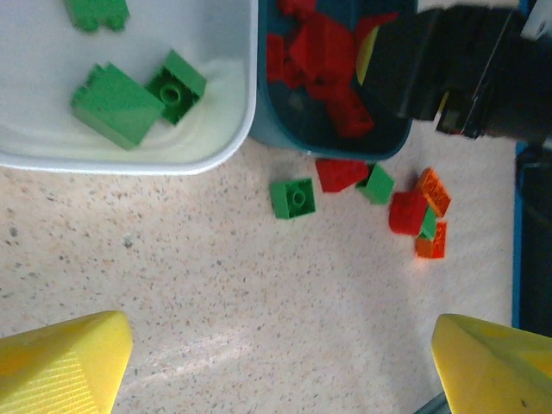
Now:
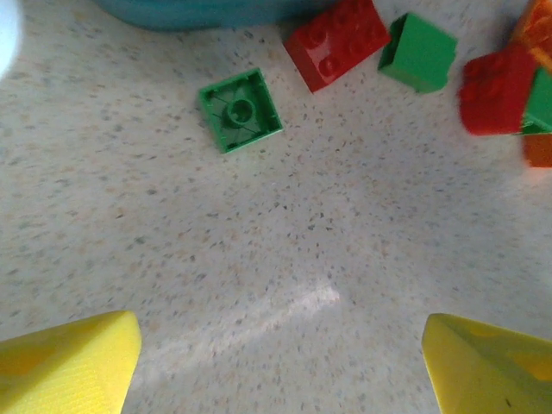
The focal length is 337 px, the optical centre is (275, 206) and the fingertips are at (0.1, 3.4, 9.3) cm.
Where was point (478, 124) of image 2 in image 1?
[397, 227]
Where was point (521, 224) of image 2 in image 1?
[410, 290]
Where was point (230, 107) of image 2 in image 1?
[294, 194]
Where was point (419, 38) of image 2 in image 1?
[378, 175]
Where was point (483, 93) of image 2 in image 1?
[402, 212]
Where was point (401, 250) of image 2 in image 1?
[351, 296]
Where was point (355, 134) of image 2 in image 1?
[339, 220]
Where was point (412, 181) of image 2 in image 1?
[362, 254]
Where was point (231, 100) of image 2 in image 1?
[293, 191]
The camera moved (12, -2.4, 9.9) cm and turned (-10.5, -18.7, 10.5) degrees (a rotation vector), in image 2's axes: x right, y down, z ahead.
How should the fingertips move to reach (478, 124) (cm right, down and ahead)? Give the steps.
Match in image 1: (397, 227)
Lens distortion: small
With the camera's turn undone = (397, 227) rotated by (10.5, 18.7, -10.5) degrees = (542, 123)
Shift in x = 542 - 478 = 64 px
Pixels from centre = 542 - 275 = 267 px
Depth = (focal length × move right - pixels from centre × move ahead) / shift = (337 × 12 - 267 × 9.9) / 64 = (4044 - 2643.3) / 64 = 1400.7 / 64 = 21.9 cm
Right of the camera = (x - centre x) × depth / focal length = (478 - 275) × 21.9 / 337 = 13.2 cm
Down from the camera = (y - centre y) × depth / focal length = (124 - 206) × 21.9 / 337 = -5.3 cm
Offset = (right, down, depth) - fingertips = (13.2, -5.3, 21.9) - (0.1, 3.4, 9.3) = (13.1, -8.7, 12.6) cm
Between the fingers? no
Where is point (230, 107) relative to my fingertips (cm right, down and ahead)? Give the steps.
Match in image 1: (294, 194)
Lens distortion: small
With the camera's turn undone = (294, 194) rotated by (10.5, 18.7, -10.5) degrees = (403, 113)
Shift in x = 403 - 230 = 173 px
Pixels from centre = 403 - 275 = 128 px
Depth = (focal length × move right - pixels from centre × move ahead) / shift = (337 × 12 - 128 × 9.9) / 173 = (4044 - 1267.2) / 173 = 2776.8 / 173 = 16.1 cm
Right of the camera = (x - centre x) × depth / focal length = (230 - 275) × 16.1 / 337 = -2.1 cm
Down from the camera = (y - centre y) × depth / focal length = (107 - 206) × 16.1 / 337 = -4.7 cm
Offset = (right, down, depth) - fingertips = (-2.1, -4.7, 16.1) - (0.1, 3.4, 9.3) = (-2.2, -8.1, 6.8) cm
Between the fingers? no
